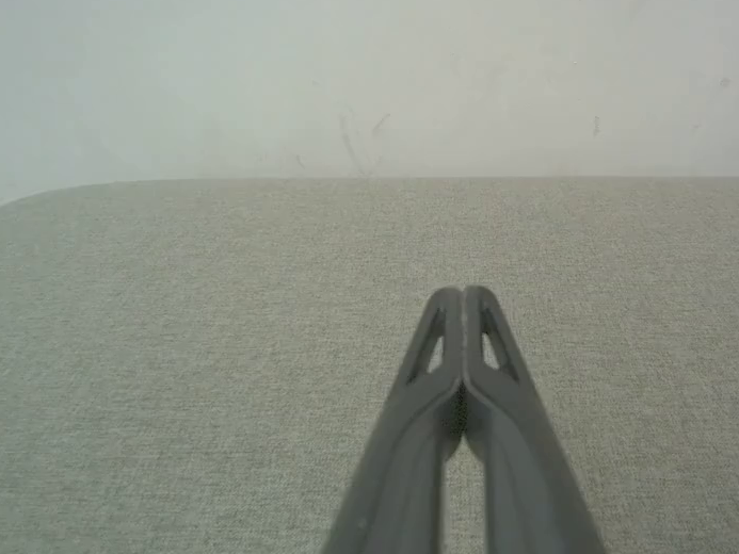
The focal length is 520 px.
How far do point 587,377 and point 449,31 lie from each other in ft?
1.297

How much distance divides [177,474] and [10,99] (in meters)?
0.574

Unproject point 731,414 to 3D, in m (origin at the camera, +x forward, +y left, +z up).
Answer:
(0.195, -0.146, -0.058)

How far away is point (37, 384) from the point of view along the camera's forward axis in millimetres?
294

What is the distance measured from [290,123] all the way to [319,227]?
262 mm

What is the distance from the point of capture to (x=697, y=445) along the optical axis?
0.189 meters

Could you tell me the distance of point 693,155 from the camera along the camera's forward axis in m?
0.523

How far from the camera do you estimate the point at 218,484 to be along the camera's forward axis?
22.6 centimetres

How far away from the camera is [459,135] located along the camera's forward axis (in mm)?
563

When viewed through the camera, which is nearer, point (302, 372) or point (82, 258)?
point (302, 372)

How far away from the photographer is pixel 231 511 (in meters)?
0.215

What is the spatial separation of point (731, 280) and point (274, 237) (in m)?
0.282

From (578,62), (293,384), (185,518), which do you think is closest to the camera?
(185,518)

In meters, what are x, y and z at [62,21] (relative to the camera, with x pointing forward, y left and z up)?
(0.562, 0.305, 0.256)

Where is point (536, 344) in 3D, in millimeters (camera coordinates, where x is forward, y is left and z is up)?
(246, -79, -33)

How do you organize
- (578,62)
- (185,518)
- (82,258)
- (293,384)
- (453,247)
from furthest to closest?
(578,62) > (82,258) > (453,247) > (293,384) > (185,518)

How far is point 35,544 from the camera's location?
0.224m

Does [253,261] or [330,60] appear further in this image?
[330,60]

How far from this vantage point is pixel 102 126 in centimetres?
63.4

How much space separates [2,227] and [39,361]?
0.200 m

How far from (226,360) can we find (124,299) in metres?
0.097

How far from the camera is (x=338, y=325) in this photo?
28.5 centimetres

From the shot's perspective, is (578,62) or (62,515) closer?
(62,515)
